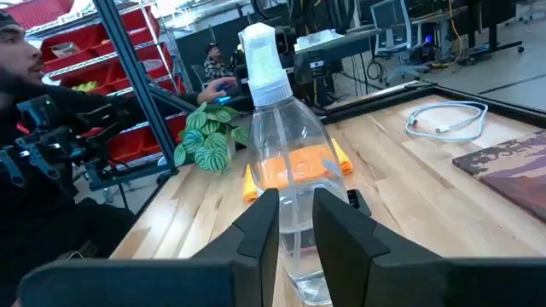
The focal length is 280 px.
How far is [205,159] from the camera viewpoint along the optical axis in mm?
630

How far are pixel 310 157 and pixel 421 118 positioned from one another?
53.8 cm

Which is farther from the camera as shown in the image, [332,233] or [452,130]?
[452,130]

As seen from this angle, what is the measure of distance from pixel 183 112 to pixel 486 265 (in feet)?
2.637

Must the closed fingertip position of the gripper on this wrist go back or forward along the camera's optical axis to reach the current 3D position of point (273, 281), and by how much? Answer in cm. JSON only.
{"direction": "back", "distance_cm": 2.7}

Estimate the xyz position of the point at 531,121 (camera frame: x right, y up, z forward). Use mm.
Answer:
(428, 55, 452)

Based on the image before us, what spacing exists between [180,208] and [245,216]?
52.0 cm

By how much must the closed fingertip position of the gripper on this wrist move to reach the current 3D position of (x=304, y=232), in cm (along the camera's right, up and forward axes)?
(0.9, -2.7, 5.4)

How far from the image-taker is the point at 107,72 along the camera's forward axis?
5.939 feet

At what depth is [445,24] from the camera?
3531 millimetres

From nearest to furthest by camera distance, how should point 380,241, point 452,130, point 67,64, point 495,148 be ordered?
point 380,241 < point 495,148 < point 452,130 < point 67,64

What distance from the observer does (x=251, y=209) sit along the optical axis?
0.277 ft

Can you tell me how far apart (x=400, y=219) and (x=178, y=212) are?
1.305ft

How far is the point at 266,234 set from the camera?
0.068 meters

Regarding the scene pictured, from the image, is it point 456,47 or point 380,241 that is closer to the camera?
point 380,241

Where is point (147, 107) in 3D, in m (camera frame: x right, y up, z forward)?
(-0.337, 0.129, 0.745)

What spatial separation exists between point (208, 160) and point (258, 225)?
0.569 m

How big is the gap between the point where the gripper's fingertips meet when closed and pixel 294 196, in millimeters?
50

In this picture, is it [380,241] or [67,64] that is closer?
[380,241]

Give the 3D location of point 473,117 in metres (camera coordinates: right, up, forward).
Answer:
(0.391, 0.072, 0.530)

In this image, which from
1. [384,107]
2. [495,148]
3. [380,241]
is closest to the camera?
[380,241]

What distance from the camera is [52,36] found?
5.815 feet

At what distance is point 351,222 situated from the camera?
0.075 m

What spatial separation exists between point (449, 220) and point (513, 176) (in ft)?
0.371

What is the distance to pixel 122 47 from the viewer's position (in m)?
0.677

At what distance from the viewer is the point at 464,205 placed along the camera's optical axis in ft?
1.111

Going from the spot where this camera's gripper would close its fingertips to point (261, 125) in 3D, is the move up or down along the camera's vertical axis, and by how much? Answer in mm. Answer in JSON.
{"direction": "up", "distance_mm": 36}
